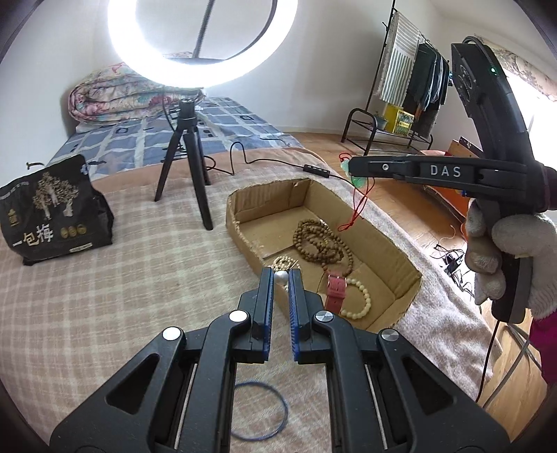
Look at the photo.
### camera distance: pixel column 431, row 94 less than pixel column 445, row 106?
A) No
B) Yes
B

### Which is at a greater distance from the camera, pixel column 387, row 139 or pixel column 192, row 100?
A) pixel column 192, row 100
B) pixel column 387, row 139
B

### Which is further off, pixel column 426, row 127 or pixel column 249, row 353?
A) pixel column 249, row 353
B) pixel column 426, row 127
B

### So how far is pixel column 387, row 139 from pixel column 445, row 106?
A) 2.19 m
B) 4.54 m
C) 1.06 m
C

